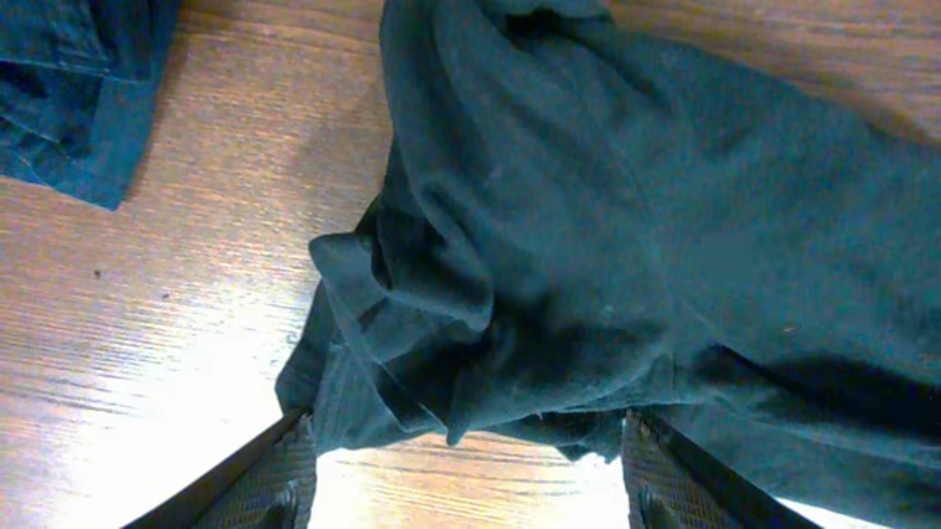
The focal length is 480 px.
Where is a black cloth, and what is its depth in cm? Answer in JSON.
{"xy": [644, 240], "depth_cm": 16.3}
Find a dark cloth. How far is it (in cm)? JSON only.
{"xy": [83, 46], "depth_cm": 12.9}
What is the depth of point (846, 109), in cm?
14.2
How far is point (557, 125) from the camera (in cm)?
15.1
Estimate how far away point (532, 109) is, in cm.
15.0
